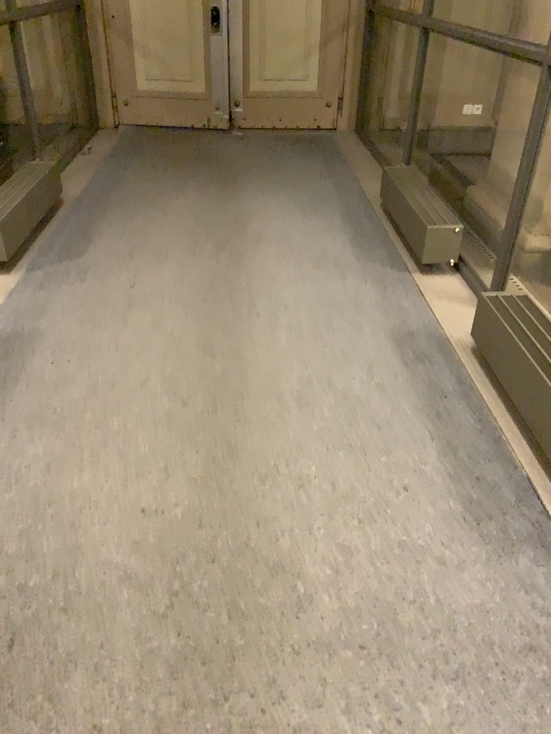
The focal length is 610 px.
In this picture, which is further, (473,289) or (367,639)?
(473,289)

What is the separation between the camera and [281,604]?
5.25ft

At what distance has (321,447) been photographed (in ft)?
7.00

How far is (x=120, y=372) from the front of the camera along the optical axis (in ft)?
8.20

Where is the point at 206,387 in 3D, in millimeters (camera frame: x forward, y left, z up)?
(2422, 270, -112)

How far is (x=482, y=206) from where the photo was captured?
3.78 metres

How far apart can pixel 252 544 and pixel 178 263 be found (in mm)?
2043

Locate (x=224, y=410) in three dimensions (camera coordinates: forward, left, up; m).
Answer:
(2.30, 0.19, -0.19)

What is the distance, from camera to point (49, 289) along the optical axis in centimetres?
313

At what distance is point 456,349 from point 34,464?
180 centimetres

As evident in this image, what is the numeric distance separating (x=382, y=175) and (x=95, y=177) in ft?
7.30

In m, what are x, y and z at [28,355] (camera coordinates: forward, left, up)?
(2.61, 1.05, 0.02)

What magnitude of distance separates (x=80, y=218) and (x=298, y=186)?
1688 millimetres

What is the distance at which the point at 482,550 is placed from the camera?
1.76 m

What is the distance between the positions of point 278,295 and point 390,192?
1.43 m

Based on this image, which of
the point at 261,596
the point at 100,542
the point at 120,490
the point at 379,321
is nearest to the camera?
the point at 261,596

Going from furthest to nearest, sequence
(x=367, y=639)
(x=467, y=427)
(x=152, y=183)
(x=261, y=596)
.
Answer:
(x=152, y=183) → (x=467, y=427) → (x=261, y=596) → (x=367, y=639)

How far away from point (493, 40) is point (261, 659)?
2.98m

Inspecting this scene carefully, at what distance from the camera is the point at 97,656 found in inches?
57.8

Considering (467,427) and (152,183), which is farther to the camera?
(152,183)

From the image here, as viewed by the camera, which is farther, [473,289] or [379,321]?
[473,289]

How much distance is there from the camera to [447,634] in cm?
154

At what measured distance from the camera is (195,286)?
319 cm
